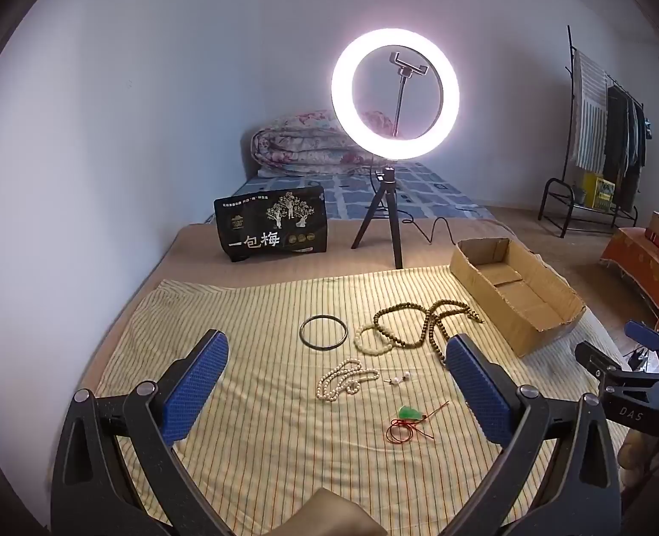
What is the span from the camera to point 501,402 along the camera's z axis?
0.060m

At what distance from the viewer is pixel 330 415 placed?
270 mm

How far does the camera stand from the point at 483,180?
1699mm

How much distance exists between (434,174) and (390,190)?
1008 millimetres

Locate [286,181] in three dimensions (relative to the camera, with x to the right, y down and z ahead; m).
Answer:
(-0.198, -0.394, 1.151)

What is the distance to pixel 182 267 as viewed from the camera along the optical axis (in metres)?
0.533

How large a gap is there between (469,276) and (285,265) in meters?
0.362

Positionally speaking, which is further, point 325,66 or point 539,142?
point 539,142

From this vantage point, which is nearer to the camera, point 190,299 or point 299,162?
point 190,299

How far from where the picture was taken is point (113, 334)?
347 millimetres

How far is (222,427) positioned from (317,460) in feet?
0.386

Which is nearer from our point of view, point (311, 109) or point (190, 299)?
point (190, 299)

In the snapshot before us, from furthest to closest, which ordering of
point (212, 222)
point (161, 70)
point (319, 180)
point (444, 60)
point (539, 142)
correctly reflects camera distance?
point (539, 142), point (319, 180), point (212, 222), point (161, 70), point (444, 60)

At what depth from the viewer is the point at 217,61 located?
714 mm

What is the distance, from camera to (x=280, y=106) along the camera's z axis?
4.799 ft

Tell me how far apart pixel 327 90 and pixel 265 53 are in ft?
1.663

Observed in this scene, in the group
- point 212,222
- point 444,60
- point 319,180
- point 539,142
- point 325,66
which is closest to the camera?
point 444,60

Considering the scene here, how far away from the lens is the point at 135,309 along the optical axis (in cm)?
40.7

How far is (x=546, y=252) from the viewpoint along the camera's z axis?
118.7cm

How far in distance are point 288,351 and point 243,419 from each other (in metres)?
0.119

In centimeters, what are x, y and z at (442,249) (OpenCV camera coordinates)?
(27.1, -4.4, 58.9)

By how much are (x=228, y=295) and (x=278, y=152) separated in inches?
36.56

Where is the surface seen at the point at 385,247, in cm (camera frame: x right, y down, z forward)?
(13.0, -4.8, 60.4)
